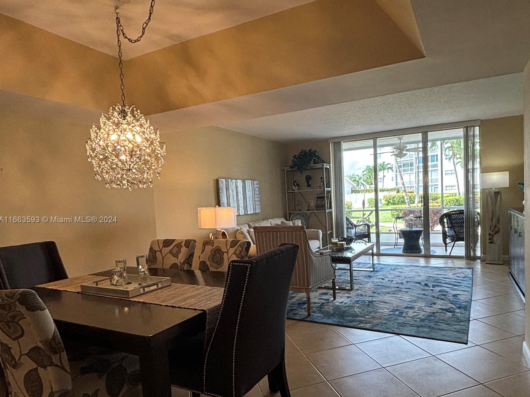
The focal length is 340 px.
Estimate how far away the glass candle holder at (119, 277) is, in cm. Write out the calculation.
Endpoints: (118, 268), (118, 286)
Real span ≈ 11.9 cm
Span in pixels = 286 - 268 = 18 px
Depth = focal length × real span / span in pixels = 340 × 11.9 / 18 = 224.8 cm
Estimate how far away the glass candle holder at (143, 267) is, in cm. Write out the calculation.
Endpoints: (140, 254), (144, 284)
Real span ≈ 20.4 cm
Span in pixels = √((144 - 140)² + (284 - 254)²) = 30 px
Depth = focal length × real span / span in pixels = 340 × 20.4 / 30 = 231.2 cm
